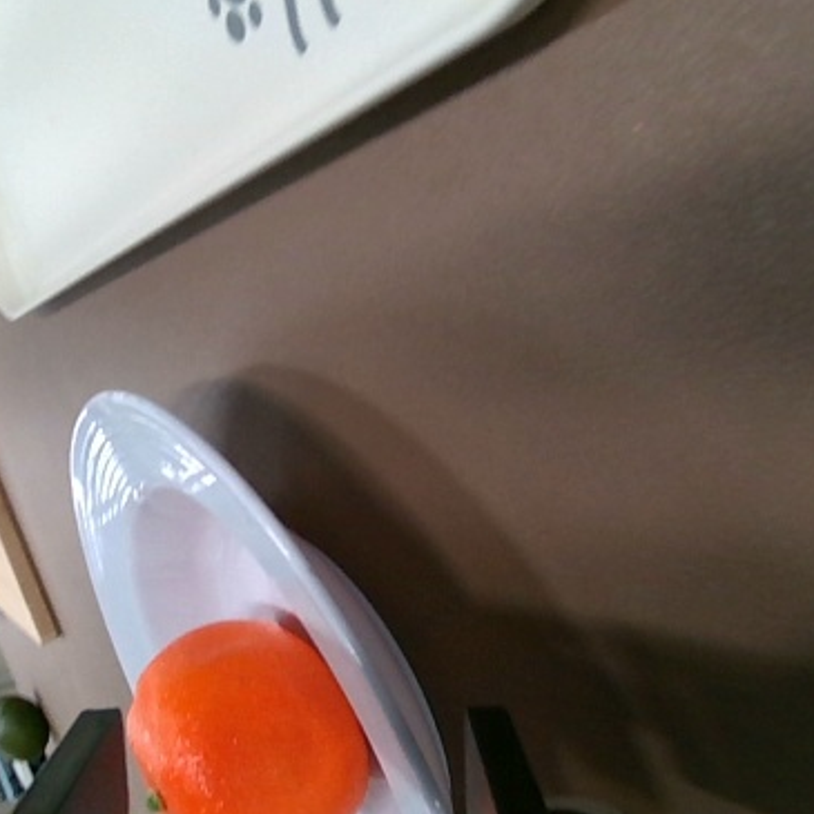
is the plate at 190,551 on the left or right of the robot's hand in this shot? left
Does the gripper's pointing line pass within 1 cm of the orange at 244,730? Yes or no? no
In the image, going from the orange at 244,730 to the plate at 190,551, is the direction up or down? up
